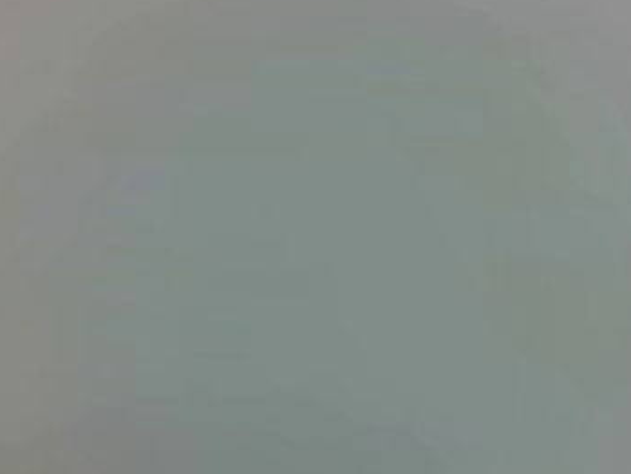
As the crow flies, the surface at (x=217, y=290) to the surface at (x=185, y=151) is 0.070 metres.
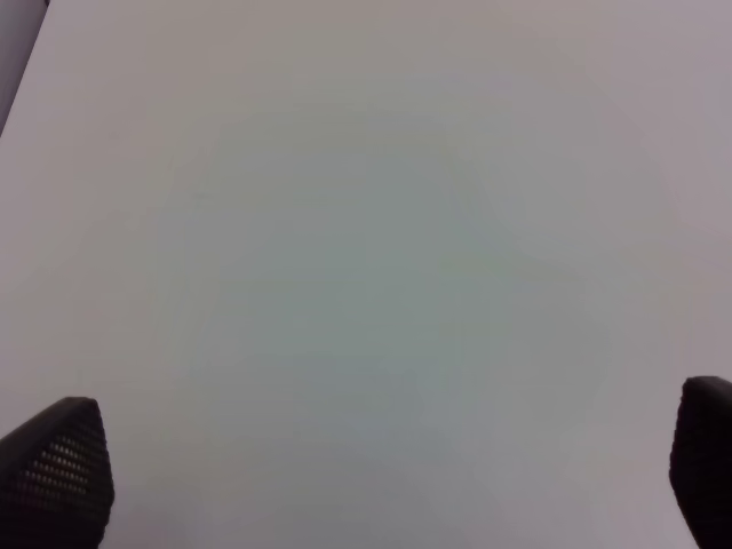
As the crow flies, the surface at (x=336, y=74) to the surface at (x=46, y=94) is 0.213 metres.
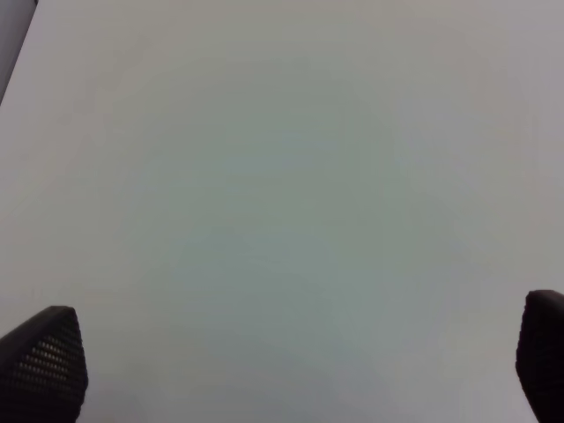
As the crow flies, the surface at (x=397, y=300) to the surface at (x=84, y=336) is 0.221 metres.
